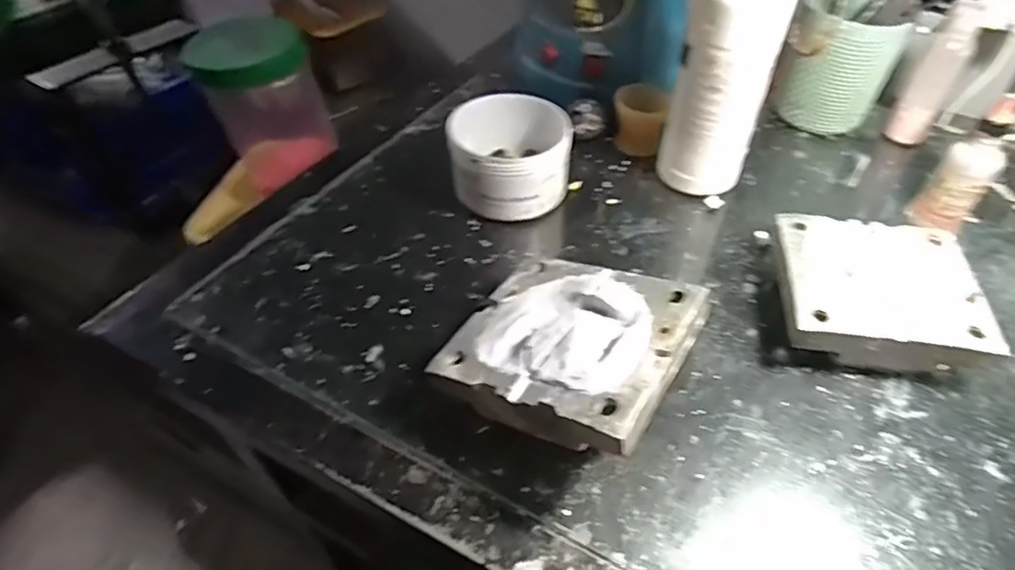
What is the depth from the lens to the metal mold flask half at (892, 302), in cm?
41.7
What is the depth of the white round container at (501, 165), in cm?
48.3
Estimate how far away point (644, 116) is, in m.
0.530
